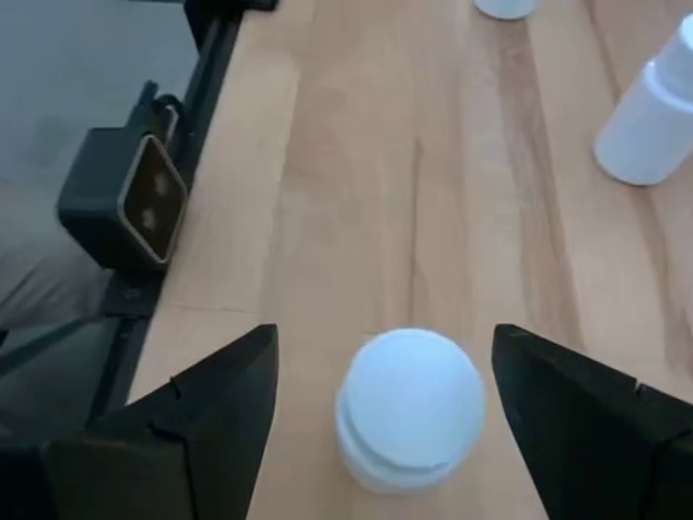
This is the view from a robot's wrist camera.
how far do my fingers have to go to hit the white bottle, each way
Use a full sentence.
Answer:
Relative to the gripper's fingertips, the white bottle is positioned 0.7 centimetres to the right, 2.0 centimetres down and 0.2 centimetres forward.
